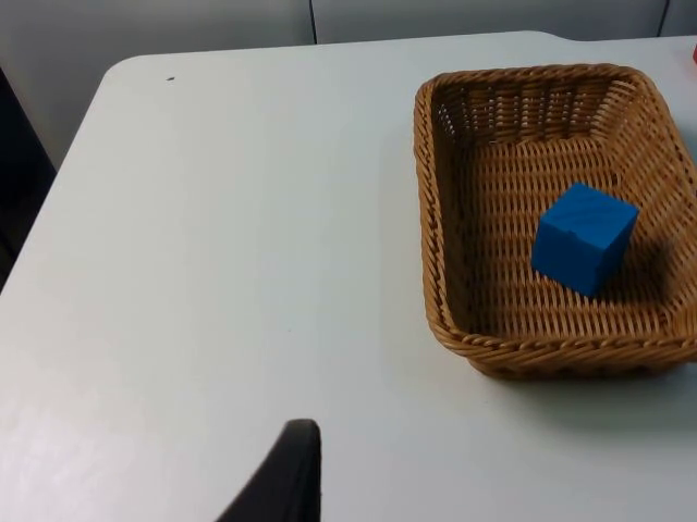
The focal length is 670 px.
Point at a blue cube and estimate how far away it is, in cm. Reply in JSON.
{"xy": [584, 238], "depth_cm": 45.9}
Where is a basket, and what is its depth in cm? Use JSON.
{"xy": [435, 228], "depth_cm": 47.5}
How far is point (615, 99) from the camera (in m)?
0.59
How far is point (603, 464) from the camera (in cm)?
41.9
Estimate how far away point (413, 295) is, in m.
0.52
